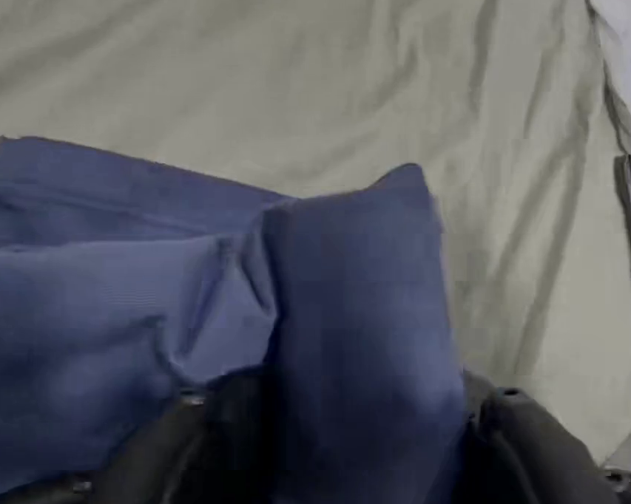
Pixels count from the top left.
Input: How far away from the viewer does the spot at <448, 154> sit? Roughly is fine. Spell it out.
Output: two hundred twenty millimetres
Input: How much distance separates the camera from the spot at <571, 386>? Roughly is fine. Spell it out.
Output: two hundred forty-four millimetres
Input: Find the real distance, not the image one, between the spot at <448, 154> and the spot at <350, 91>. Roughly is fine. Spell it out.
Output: sixty-eight millimetres
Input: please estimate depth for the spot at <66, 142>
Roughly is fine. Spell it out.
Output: one hundred twenty-nine millimetres
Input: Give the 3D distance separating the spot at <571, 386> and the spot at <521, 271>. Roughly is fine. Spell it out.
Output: ninety-five millimetres
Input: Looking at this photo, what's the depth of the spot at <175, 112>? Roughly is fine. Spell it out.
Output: one hundred fifty millimetres
